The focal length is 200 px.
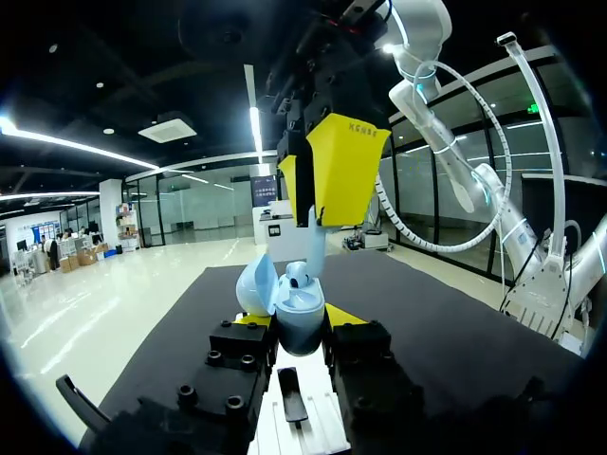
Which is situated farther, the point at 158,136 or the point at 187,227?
the point at 187,227

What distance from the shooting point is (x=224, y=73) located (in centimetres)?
189.7

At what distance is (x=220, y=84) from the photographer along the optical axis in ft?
6.996

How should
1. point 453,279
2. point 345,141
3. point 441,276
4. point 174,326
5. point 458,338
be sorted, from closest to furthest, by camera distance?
point 345,141
point 458,338
point 174,326
point 453,279
point 441,276

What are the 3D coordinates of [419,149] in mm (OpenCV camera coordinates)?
(1830, -1323, 2666)

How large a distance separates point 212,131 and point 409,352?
4606 millimetres

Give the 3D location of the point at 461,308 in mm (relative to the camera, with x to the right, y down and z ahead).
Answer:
(306, 154, 284)

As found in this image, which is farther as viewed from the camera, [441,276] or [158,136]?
[158,136]

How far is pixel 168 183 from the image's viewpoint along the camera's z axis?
175.29 inches

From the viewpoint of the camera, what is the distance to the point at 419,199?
2856 millimetres

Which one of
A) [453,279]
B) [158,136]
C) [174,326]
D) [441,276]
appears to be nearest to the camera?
[174,326]

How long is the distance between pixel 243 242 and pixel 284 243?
216.3 cm

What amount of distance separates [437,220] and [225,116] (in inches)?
159.08

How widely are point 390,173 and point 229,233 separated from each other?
4035mm

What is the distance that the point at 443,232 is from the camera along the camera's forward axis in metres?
2.400

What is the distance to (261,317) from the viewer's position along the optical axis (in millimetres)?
93

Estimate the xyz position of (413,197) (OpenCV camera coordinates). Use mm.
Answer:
(1807, -566, 3021)

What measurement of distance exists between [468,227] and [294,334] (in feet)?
9.192

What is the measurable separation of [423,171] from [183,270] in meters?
4.076

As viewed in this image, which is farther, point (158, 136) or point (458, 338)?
point (158, 136)

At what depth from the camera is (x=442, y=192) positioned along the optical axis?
234.1 cm

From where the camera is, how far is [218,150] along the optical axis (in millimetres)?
4568

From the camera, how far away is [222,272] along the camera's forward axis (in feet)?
2.144
